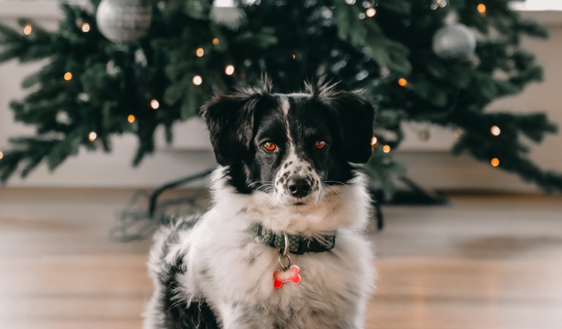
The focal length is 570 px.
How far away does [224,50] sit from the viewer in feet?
8.84

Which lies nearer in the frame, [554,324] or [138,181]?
[554,324]

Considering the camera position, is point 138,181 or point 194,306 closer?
point 194,306

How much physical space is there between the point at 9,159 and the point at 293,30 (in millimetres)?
1694

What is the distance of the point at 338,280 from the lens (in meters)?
1.59

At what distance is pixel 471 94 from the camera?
10.2 ft

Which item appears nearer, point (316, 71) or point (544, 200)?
point (316, 71)

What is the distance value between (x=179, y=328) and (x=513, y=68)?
2.62m

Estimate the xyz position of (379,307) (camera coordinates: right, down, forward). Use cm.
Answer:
(40, 58, 231)

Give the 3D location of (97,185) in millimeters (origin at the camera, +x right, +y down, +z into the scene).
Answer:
(-1493, 172, 4625)

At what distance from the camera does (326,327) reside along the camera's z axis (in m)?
1.56

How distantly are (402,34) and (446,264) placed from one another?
1229mm

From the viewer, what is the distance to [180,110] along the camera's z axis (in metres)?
2.93

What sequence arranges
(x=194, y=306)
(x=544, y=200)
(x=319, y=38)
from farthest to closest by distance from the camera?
(x=544, y=200)
(x=319, y=38)
(x=194, y=306)

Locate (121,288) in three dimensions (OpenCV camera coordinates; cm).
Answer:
(-71, 55, 251)

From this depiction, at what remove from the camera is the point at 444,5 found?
300 centimetres

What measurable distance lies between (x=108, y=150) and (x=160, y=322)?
155cm

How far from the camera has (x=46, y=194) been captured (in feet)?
14.3

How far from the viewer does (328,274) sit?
1581 mm

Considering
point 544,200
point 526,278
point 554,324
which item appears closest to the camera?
point 554,324

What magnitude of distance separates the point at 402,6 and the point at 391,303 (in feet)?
4.63

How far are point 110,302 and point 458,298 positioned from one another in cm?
146

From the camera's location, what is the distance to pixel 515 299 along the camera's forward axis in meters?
2.41
